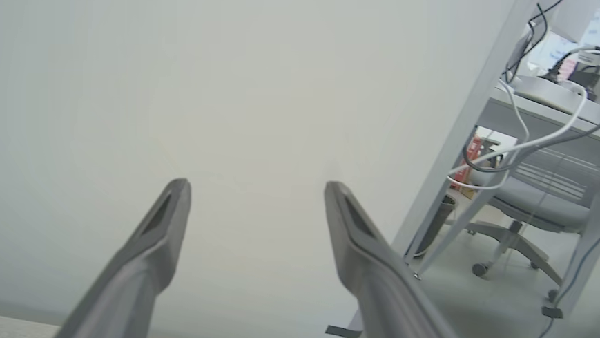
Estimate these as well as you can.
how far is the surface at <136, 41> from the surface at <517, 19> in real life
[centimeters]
48.0 cm
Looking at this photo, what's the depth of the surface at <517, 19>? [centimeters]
45.6 cm
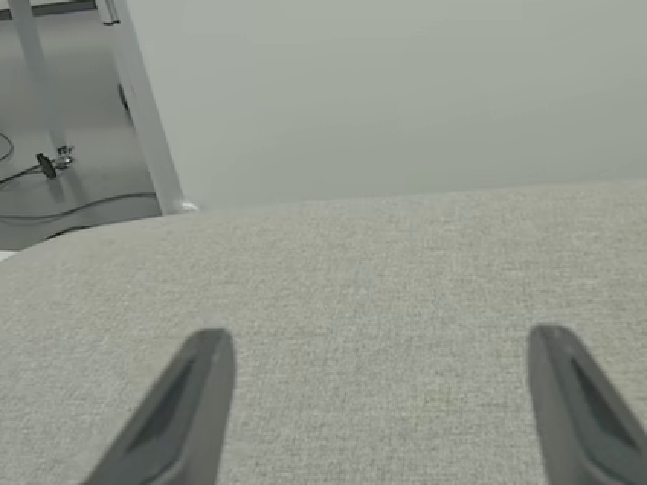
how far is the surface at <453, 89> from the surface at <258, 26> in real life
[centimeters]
17.9 cm
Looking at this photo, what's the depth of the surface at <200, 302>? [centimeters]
37.4 cm
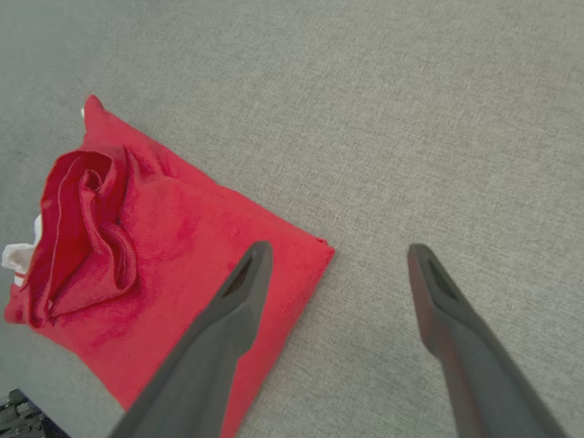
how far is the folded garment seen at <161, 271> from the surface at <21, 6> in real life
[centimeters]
43.7 cm
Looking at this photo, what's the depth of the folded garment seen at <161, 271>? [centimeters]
23.0 cm
